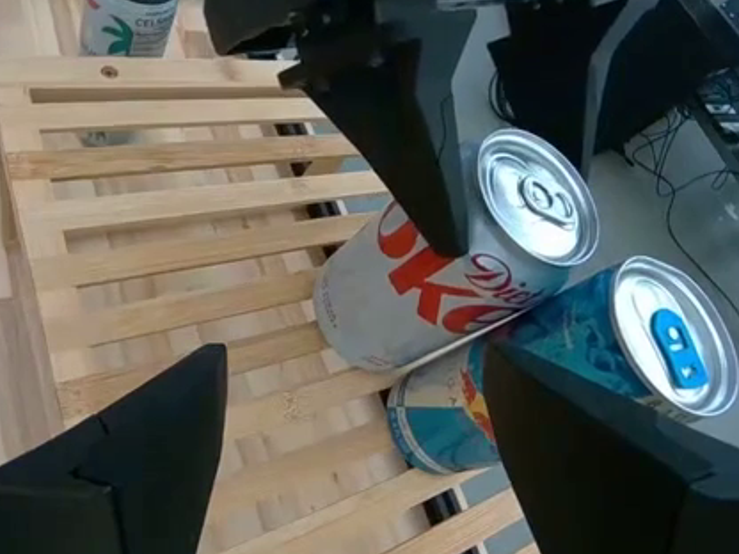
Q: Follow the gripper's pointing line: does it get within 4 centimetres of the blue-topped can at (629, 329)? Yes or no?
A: No
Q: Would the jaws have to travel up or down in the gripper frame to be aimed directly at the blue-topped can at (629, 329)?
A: Move down.
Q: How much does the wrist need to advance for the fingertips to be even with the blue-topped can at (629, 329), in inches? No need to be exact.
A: 2 inches more.
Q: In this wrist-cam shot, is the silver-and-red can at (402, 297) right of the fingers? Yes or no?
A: Yes
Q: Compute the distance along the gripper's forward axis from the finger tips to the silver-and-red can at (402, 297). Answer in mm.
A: Something like 110 millimetres.
